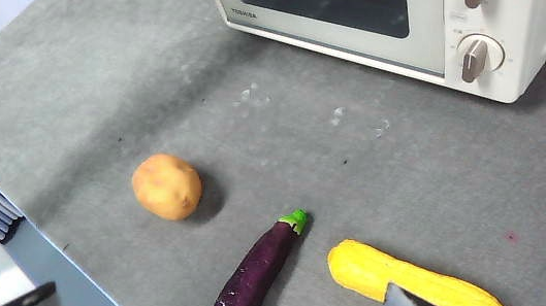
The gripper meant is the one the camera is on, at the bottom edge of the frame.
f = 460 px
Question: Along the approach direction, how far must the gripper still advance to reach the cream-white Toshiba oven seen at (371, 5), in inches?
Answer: Estimated 13.6 in.

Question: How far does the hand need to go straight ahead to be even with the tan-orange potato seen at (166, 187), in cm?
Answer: Looks like 31.7 cm.

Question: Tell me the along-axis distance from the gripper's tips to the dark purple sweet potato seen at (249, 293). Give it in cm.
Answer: About 22.4 cm along the axis.

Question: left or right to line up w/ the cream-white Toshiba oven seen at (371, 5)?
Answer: Right!

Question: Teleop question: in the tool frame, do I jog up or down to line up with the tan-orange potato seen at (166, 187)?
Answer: For pointing at the tan-orange potato seen at (166, 187), the required vertical shift in gripper coordinates is down.

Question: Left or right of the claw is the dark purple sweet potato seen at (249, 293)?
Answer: Right for the dark purple sweet potato seen at (249, 293).

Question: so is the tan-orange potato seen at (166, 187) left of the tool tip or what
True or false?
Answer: true

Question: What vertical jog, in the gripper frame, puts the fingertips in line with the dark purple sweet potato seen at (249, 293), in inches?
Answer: The gripper's vertical error to the dark purple sweet potato seen at (249, 293), expressed in its own frame, is 5.5 in down.

